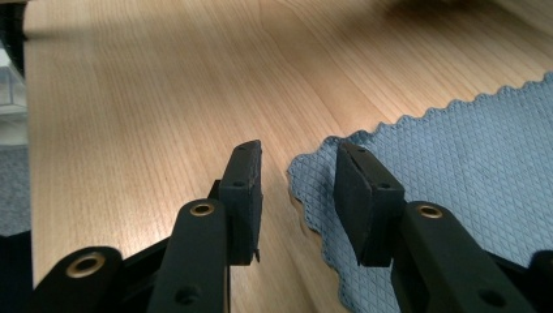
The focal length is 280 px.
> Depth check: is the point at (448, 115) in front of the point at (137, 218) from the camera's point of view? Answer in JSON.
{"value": false}
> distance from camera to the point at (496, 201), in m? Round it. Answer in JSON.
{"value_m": 0.11}
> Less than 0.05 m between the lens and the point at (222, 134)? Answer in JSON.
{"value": false}
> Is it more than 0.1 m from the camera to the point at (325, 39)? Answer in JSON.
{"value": true}
